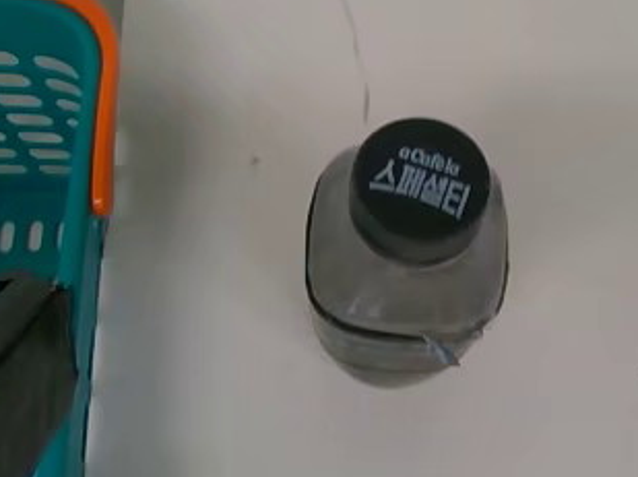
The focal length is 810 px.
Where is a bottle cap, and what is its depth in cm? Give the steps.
Location: (422, 178)
Endpoints: (404, 261), (433, 120)
Size in the image = sqrt((433 - 404)**2 + (261 - 120)**2) = 144 px
Real size ~ 4.1 cm
Depth = focal length * real size / size in the image = 810 * 4.1 / 144 = 23.1 cm
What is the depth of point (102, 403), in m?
0.35
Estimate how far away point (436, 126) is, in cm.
22.9
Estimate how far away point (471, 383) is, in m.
0.37
